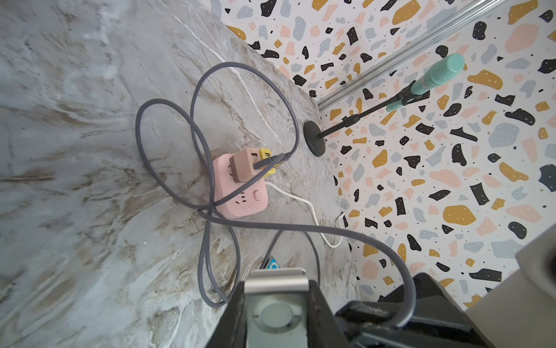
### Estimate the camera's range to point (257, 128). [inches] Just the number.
17.2

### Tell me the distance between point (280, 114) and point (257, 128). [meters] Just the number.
0.123

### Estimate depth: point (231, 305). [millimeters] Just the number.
78

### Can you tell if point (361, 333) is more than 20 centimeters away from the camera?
nope

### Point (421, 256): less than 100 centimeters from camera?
yep

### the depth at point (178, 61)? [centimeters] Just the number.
32.4

